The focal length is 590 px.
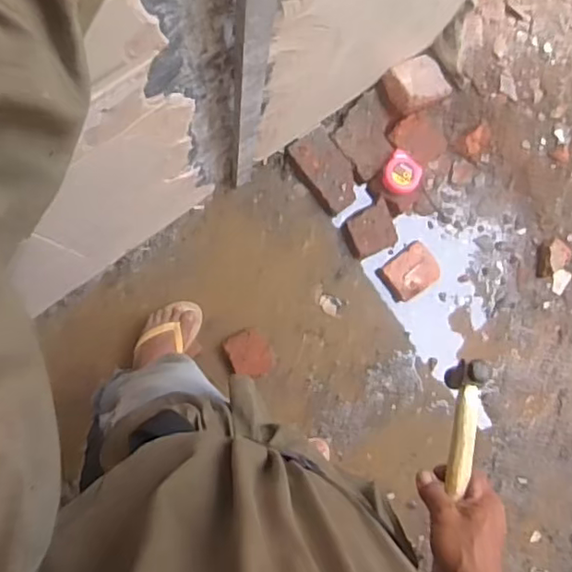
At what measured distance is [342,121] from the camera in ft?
4.516

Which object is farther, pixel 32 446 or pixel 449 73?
pixel 449 73

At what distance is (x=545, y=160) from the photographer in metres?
1.429

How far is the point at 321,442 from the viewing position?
1358 millimetres

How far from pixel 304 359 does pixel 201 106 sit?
69.9 cm

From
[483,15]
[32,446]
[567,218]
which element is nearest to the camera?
[32,446]

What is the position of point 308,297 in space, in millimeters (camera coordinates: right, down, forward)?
(53, 27, 1393)

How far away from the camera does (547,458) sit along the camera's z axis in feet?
4.699

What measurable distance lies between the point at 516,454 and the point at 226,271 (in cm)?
81.7

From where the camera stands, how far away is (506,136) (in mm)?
1426

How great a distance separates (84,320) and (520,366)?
1028 millimetres

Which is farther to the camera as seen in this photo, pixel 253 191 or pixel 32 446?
pixel 253 191

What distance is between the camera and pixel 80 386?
135.2cm

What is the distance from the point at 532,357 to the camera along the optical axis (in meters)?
1.438

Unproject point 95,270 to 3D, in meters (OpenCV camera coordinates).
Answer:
(-0.407, -0.032, 1.269)

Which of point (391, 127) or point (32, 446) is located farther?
point (391, 127)

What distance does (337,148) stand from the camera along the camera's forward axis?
4.479 ft

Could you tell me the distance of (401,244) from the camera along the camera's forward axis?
4.614 ft

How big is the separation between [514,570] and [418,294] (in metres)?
0.697

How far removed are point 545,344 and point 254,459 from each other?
1234 millimetres

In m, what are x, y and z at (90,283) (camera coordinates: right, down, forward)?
(-0.432, -0.005, 1.318)

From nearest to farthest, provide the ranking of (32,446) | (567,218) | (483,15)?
(32,446) → (483,15) → (567,218)

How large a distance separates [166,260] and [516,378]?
877 millimetres
